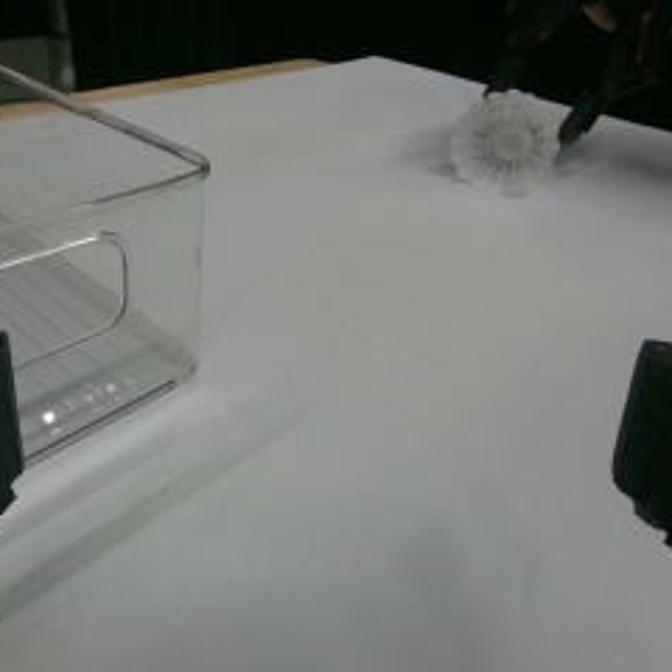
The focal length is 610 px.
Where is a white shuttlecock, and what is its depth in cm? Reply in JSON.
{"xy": [505, 147], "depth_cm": 39.6}
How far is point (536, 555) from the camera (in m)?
0.172
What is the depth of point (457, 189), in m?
0.397
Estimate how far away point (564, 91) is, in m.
0.643
